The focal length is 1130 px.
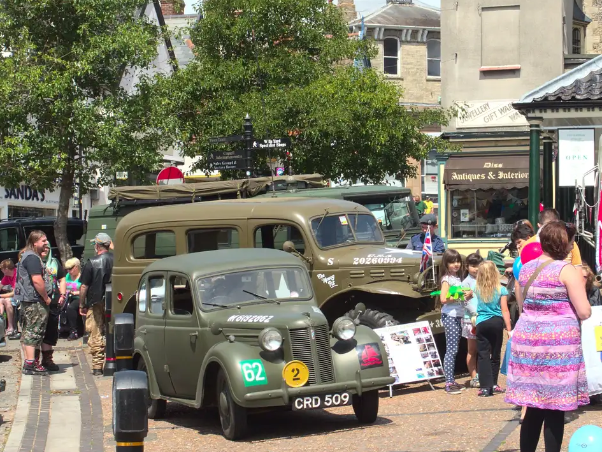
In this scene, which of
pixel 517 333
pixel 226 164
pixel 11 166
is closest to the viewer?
pixel 517 333

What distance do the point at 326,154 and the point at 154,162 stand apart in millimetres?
4601

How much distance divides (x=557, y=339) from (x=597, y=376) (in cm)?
295

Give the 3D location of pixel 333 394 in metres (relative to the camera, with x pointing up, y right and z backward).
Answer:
(-1.56, 0.30, -10.52)

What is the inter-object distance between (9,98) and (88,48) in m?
2.16

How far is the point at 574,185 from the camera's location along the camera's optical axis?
17.5 meters

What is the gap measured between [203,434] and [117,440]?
4.79 meters

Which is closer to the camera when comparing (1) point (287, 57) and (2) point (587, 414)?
(2) point (587, 414)

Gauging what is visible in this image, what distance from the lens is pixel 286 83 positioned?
30.3m

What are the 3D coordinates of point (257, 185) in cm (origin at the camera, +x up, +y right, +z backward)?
(74, -80, -2055)

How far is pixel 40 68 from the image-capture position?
1025 inches

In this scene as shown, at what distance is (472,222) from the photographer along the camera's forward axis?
3250 cm

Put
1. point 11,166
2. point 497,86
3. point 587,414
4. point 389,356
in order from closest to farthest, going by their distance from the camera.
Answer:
1. point 587,414
2. point 389,356
3. point 11,166
4. point 497,86

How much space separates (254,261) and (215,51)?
65.7 ft

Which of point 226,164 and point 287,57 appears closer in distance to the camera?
point 226,164

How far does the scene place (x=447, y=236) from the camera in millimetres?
32410

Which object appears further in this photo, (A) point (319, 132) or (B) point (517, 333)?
(A) point (319, 132)

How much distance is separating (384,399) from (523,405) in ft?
17.3

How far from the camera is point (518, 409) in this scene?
11131mm

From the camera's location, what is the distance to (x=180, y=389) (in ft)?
37.6

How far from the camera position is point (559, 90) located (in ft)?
57.5

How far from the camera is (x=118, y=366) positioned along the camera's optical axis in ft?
29.4

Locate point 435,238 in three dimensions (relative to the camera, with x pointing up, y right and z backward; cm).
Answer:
(-19, 200, -1677)
